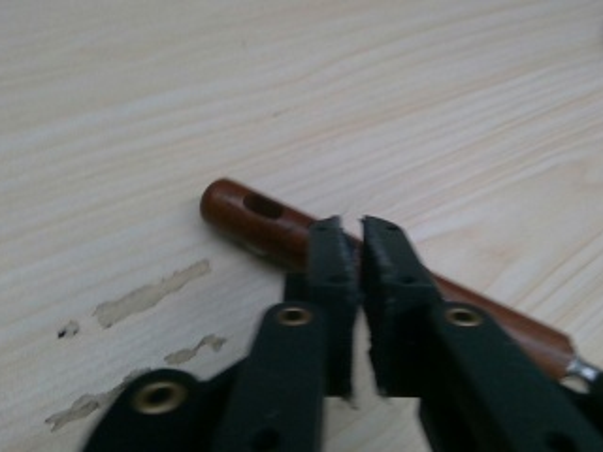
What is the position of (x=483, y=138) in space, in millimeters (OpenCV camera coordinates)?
(87, -42, 192)

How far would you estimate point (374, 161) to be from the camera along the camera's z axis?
17.9 cm

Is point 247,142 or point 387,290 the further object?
point 247,142

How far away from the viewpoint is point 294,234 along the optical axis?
0.125 m

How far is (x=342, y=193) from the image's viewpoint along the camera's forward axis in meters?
0.170

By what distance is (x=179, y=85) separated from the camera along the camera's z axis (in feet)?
0.653

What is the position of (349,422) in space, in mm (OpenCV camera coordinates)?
(15, 61, 125)

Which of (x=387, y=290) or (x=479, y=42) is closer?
(x=387, y=290)

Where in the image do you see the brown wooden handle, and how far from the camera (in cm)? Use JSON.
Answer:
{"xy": [264, 221], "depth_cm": 13.2}

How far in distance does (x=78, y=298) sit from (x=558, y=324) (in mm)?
170

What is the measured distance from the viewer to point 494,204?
0.172 m

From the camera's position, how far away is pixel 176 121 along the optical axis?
0.186 m

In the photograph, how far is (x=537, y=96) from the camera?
212 mm

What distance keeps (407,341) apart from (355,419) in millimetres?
65

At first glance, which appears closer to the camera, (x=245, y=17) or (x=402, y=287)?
(x=402, y=287)

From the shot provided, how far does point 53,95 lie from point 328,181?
0.438 feet

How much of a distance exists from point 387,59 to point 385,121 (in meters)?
0.050

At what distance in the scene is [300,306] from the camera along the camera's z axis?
0.072 meters
